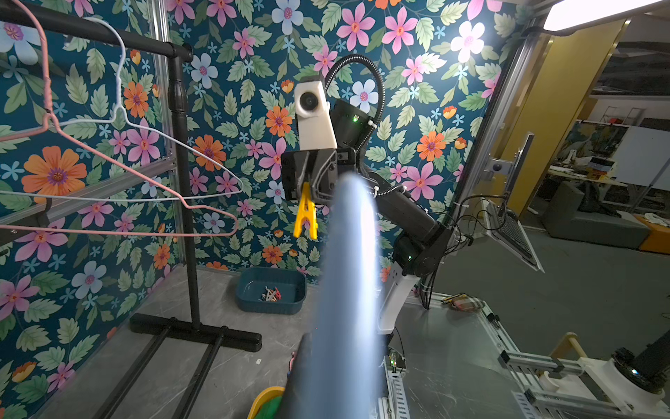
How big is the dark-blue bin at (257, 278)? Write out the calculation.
Physical span ≈ 26.0 cm
Edges: (237, 287), (305, 293)
Span in pixels = √((305 − 237)² + (293 − 287)²) = 68 px
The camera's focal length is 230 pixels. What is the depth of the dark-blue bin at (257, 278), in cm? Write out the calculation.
Depth = focal length × physical span ÷ span in pixels = 230 × 26.0 ÷ 68 = 87.9 cm
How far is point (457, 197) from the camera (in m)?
0.844
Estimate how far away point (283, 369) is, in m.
0.677
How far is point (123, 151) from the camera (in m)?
0.665
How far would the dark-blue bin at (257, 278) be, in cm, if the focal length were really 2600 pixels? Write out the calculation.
Depth = focal length × physical span ÷ span in pixels = 2600 × 26.0 ÷ 68 = 994.1 cm
